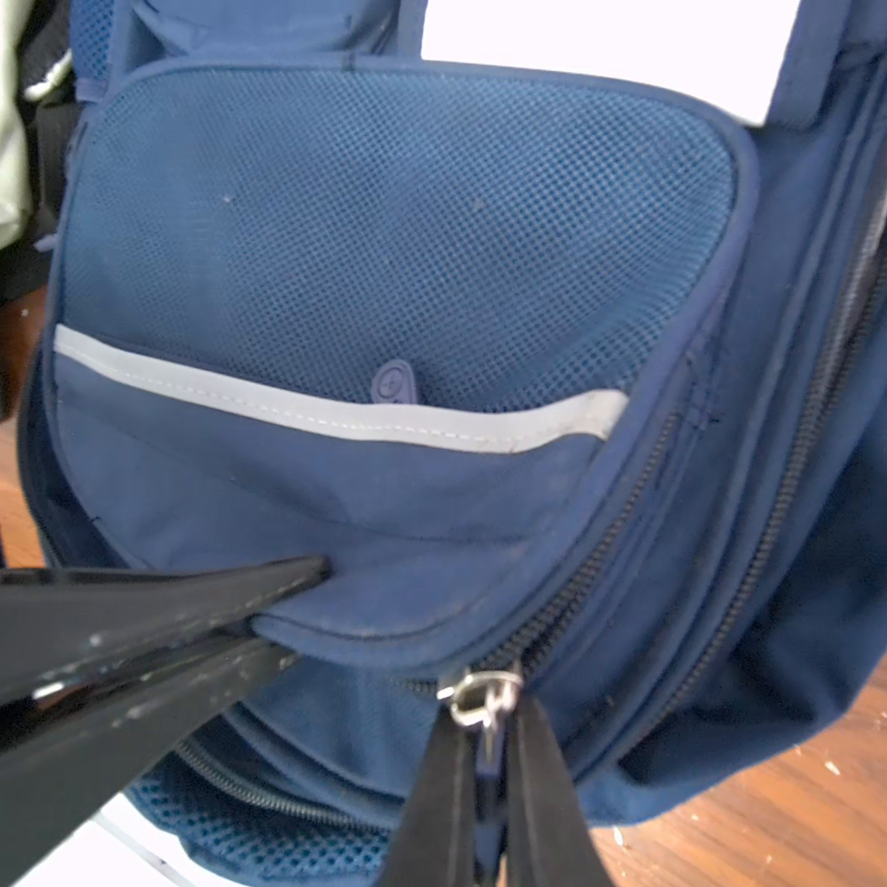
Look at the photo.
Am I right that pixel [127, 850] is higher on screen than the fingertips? no
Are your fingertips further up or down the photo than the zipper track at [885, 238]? down
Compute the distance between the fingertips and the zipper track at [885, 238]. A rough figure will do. 14 cm
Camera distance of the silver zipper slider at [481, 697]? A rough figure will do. 9 cm
